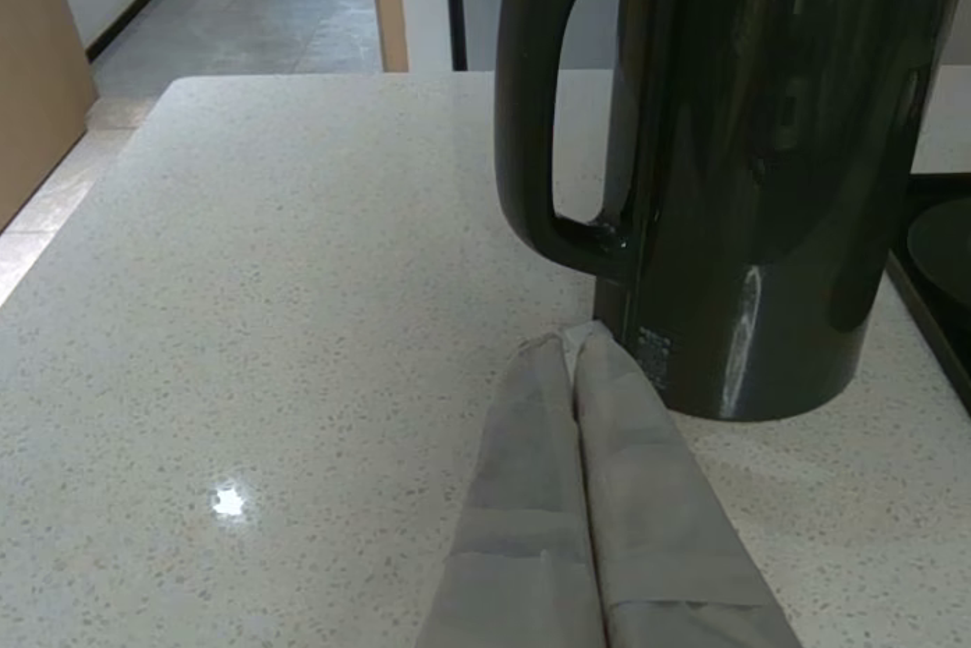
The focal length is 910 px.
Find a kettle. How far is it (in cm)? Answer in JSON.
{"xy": [765, 152], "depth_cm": 36.1}
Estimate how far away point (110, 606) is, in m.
0.39
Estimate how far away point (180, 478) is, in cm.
44.6
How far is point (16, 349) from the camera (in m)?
0.53
